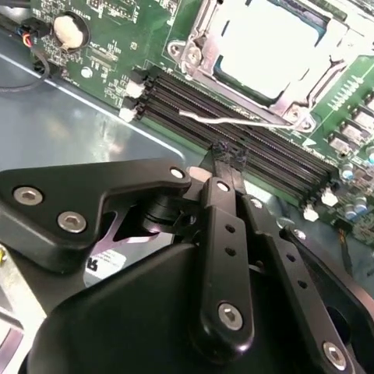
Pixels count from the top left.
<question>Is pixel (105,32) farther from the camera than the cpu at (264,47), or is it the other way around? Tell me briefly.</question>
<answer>I think pixel (105,32).</answer>
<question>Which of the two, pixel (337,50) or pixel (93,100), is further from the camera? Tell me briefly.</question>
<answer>That would be pixel (93,100).</answer>
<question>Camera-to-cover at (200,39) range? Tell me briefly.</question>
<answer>6.8in from the camera.</answer>
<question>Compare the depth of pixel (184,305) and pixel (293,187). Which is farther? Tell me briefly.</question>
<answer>The farther one is pixel (293,187).</answer>
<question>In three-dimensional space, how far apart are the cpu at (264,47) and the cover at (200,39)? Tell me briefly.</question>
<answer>roughly 1.4in</answer>
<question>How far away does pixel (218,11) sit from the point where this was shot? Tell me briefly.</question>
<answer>6.3in.</answer>
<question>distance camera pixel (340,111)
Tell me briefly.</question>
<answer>Roughly 7.1in.</answer>
